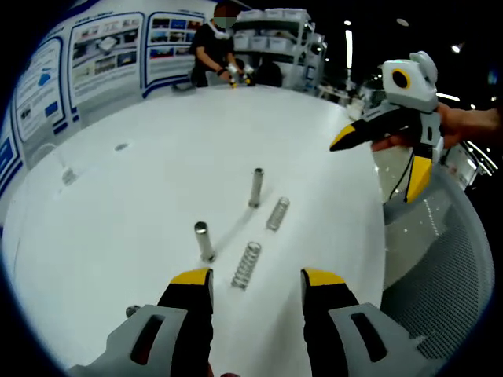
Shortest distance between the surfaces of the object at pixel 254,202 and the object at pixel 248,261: 2 inches
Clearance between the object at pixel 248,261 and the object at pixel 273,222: 1 inch
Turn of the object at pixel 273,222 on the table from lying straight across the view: 63°
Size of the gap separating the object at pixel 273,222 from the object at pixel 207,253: 3 inches
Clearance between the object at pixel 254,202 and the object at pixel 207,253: 3 inches
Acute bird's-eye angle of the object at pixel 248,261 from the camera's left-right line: 70°
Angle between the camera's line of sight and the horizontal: 41°
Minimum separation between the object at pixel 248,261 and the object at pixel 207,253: 1 inch
